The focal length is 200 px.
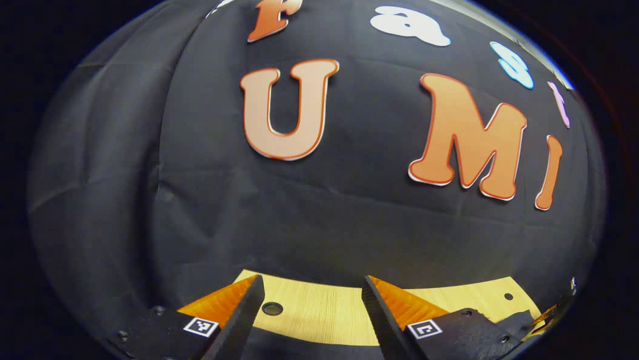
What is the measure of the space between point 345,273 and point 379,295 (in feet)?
1.772

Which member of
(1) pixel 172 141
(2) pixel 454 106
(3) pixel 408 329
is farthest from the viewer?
(1) pixel 172 141

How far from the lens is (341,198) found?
526 mm

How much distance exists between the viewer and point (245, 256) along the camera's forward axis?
2.063 ft

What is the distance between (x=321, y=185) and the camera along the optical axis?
53.1 cm

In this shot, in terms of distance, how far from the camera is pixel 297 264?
1.974ft

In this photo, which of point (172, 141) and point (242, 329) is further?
point (172, 141)

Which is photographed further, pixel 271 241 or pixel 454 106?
pixel 271 241

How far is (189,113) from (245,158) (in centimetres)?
29.7

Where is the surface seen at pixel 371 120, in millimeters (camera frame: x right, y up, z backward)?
(133, 177, -470)

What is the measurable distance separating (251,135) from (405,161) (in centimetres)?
44.6

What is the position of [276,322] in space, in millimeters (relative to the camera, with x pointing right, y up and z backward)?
(-107, -400, -354)

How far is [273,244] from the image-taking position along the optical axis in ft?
1.971

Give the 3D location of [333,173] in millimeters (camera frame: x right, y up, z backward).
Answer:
(38, 19, -518)

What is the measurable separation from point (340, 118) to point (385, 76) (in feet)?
0.627

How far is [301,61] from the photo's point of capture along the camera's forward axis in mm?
473

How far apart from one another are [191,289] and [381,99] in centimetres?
104.2

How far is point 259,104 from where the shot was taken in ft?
1.723

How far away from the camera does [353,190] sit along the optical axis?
515 millimetres

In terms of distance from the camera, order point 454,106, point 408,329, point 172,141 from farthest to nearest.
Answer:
point 172,141 → point 454,106 → point 408,329

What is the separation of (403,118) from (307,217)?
0.414m

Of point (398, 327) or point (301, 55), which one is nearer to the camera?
point (398, 327)

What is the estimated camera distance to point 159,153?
52.5 centimetres
